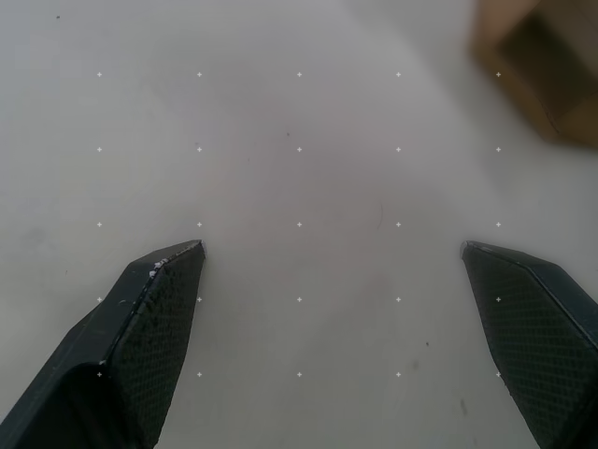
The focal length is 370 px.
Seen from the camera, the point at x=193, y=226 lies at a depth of 4.3 inches.
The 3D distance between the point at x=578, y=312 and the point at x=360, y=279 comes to 2.6 inches.
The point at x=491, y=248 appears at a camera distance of 3.6 inches.
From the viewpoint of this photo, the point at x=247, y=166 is 4.8 inches away.
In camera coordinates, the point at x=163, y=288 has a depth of 2.8 inches.
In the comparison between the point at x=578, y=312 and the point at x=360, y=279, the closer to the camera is the point at x=578, y=312.
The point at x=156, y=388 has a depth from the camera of 2.7 inches.
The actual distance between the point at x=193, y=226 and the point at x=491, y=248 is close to 3.2 inches.
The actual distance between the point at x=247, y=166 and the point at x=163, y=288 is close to 2.4 inches.
